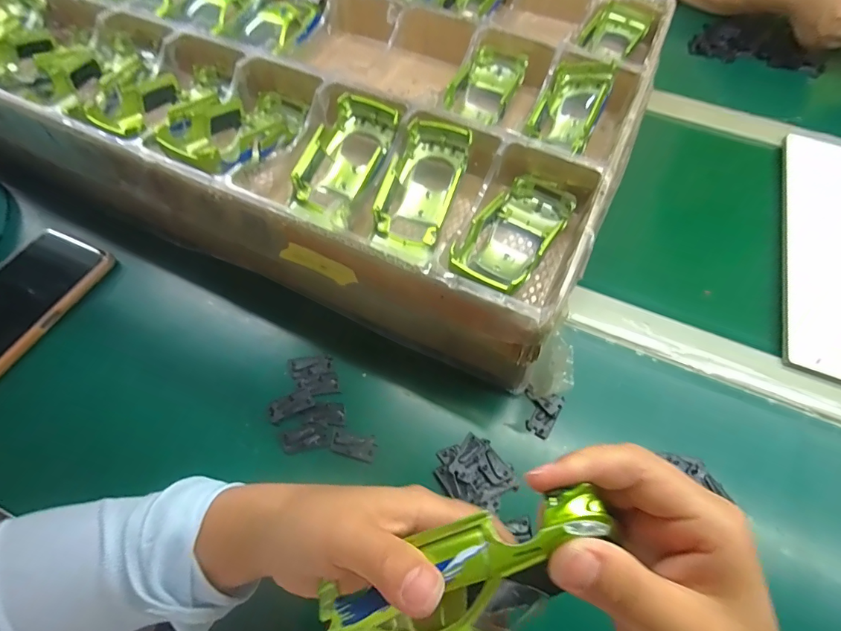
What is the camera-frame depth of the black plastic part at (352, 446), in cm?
31.9
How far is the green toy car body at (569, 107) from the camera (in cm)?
39.8
